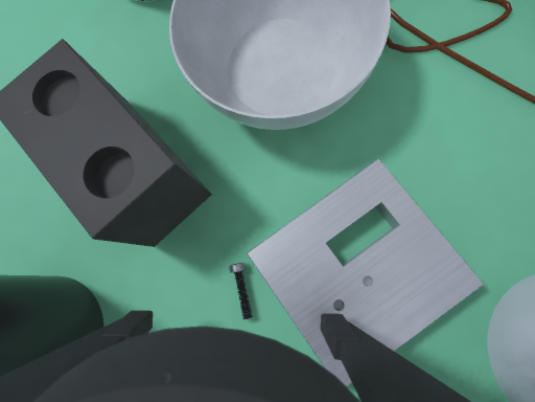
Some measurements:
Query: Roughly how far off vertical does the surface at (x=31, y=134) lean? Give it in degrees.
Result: 90 degrees
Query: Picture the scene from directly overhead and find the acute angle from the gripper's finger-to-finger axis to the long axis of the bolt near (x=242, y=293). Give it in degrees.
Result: 75 degrees
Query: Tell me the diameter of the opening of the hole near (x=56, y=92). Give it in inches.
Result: 1 inch
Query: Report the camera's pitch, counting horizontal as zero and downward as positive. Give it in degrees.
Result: 78 degrees
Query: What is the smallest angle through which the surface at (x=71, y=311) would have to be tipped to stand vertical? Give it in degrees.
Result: 2 degrees
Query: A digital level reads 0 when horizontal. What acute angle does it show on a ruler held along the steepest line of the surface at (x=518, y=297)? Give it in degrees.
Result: 90 degrees
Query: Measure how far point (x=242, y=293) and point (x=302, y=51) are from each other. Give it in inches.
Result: 6 inches
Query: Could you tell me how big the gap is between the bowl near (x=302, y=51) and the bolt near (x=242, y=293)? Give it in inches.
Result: 3 inches
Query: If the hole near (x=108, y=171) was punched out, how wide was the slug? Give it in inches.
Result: 1 inch
